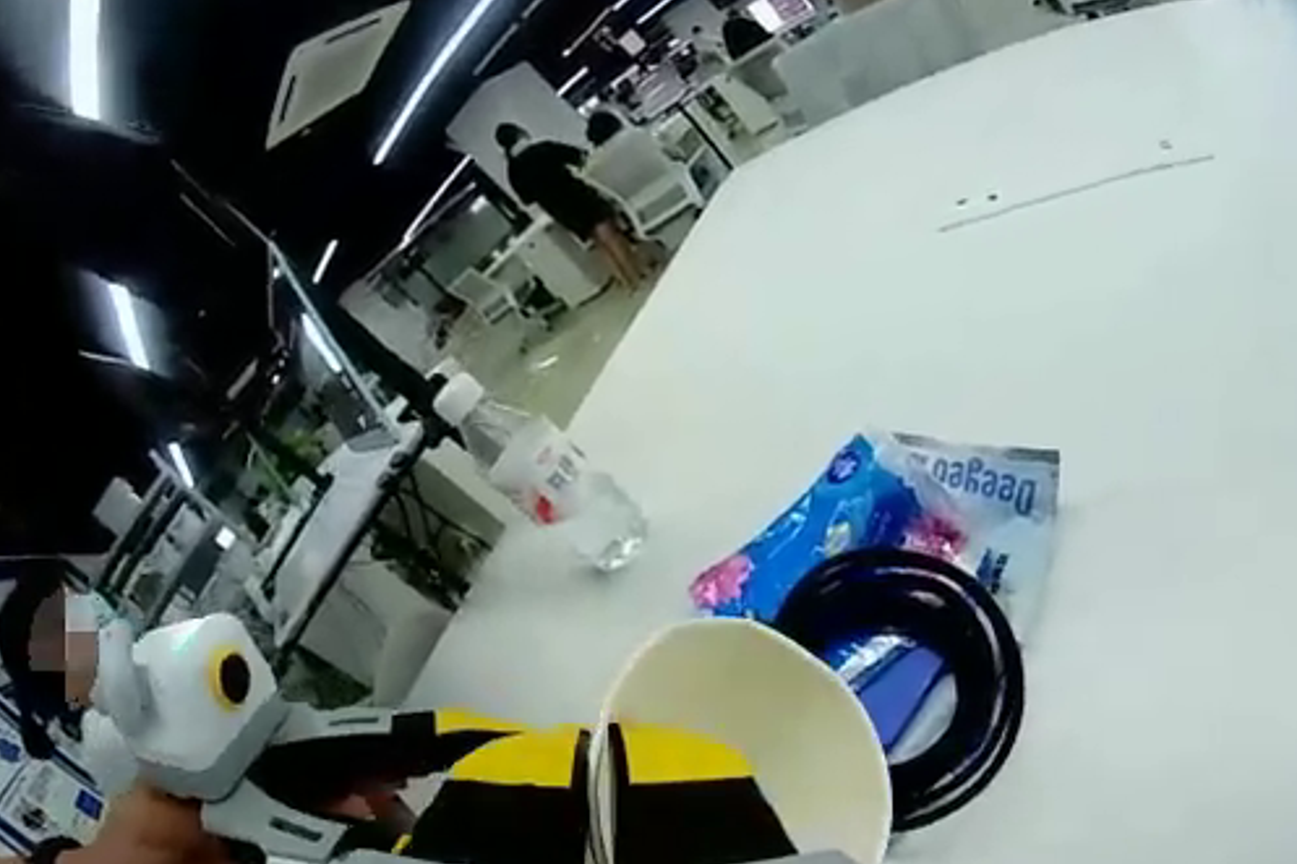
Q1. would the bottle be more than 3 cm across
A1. yes

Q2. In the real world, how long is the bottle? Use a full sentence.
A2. In the real world, the longest dimension of the bottle is about 17.6 cm.

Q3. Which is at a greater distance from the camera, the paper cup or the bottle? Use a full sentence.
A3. Checking the paper cup against the bottle, the farther from the camera turns out to be the bottle.

